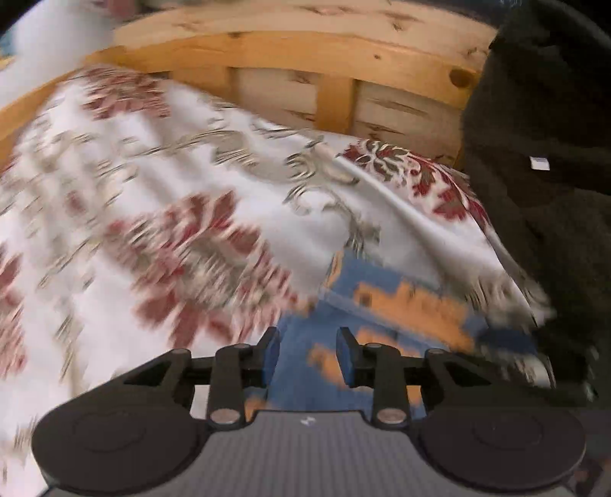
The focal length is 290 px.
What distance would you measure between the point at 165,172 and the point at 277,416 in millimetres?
287

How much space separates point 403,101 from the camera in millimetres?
307

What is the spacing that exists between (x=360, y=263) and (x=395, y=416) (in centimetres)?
17.1

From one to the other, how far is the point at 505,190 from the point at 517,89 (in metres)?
0.11

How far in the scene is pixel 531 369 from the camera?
155 mm

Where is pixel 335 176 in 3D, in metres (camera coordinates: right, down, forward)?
(0.022, -0.076, 0.234)

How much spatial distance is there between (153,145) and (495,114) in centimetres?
36.6

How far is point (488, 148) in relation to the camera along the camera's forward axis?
20.4cm

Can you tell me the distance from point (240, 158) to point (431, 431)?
0.913 ft

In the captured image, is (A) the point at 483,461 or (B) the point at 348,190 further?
(B) the point at 348,190

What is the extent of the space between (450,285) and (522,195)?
10.4 centimetres

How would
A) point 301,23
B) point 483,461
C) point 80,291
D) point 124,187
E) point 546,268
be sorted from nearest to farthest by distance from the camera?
1. point 483,461
2. point 546,268
3. point 80,291
4. point 124,187
5. point 301,23

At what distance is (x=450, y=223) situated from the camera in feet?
0.64

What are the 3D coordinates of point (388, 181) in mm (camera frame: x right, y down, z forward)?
(65, -68, 220)

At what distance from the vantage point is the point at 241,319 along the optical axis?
21.6 centimetres

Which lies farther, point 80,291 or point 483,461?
point 80,291

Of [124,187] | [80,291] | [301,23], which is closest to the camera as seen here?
[80,291]

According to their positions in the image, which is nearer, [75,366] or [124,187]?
[75,366]

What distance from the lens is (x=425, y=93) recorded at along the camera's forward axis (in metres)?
0.28

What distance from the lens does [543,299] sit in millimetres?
173

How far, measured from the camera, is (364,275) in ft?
0.72

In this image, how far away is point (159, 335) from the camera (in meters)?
0.19

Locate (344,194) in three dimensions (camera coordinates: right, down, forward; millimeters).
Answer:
(29, -58, 228)
